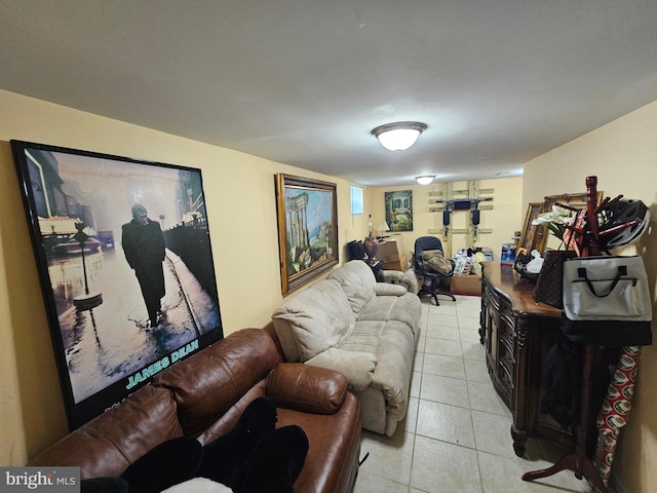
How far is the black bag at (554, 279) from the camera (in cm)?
149.2
